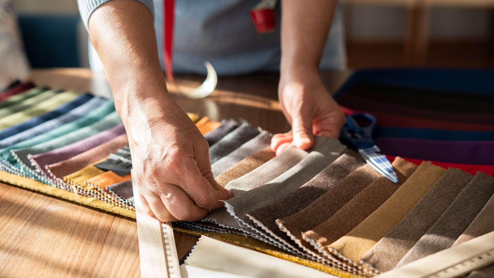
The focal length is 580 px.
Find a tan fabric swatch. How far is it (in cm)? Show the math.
Location: (388, 213)
Edges: (341, 254), (440, 166)
Span in the image = √((440 - 341)² + (254 - 166)²) = 132 px
True span ≈ 14.3 cm
Distance from the camera = focal length × true span / span in the image = 580 × 14.3 / 132 = 62.8 cm
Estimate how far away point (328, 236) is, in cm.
59.3
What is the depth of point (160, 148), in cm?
61.7
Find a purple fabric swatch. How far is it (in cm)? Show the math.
Location: (77, 146)
Edges: (37, 162), (124, 128)
Span in the image = √((124 - 37)² + (162 - 128)²) = 93 px
True span ≈ 12.6 cm
Distance from the camera = focal length × true span / span in the image = 580 × 12.6 / 93 = 78.6 cm
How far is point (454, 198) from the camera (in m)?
0.65
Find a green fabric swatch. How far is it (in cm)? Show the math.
Location: (60, 143)
Edges: (12, 165), (119, 116)
Span in the image = √((119 - 12)² + (165 - 116)²) = 118 px
True span ≈ 16.2 cm
Distance from the camera = focal length × true span / span in the image = 580 × 16.2 / 118 = 79.6 cm
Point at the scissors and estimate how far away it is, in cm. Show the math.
Location: (366, 143)
Edges: (347, 115), (395, 183)
Span in the image = √((395 - 347)² + (183 - 115)²) = 83 px
True span ≈ 11.1 cm
Distance from the camera = focal length × true span / span in the image = 580 × 11.1 / 83 = 77.6 cm
